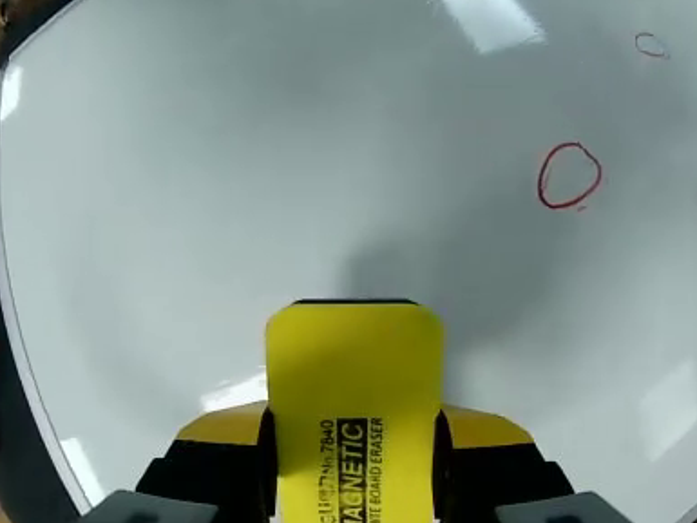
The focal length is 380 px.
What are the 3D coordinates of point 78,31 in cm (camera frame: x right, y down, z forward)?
(-22.0, -18.1, 20.8)

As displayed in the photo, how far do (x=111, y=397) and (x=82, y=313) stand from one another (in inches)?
2.01

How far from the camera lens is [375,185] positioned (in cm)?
17.8

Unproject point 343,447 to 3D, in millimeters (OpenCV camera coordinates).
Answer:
(-2, 49, 91)

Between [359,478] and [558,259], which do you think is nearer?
[359,478]

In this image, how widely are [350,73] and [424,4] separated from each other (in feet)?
0.225

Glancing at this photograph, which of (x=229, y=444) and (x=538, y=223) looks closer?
(x=229, y=444)

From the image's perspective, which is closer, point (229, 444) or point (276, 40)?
point (229, 444)

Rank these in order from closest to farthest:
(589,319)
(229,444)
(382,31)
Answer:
(229,444)
(589,319)
(382,31)

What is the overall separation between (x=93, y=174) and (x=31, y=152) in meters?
0.080

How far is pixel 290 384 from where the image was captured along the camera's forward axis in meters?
0.092

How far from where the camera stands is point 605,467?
0.153m

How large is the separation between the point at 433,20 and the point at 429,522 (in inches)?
9.25

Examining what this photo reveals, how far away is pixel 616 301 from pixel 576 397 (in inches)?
2.11

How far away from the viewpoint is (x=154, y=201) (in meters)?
0.186

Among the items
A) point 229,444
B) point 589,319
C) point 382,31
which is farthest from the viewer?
point 382,31

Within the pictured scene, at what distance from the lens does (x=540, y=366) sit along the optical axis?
0.536ft

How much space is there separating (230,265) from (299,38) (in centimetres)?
13.1

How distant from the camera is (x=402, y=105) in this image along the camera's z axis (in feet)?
0.592

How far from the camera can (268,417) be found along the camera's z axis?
92 mm

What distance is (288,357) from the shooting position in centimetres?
9.3

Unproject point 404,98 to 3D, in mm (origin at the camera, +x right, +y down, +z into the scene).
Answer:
(28, -83, 181)

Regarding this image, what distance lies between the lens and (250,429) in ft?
0.276
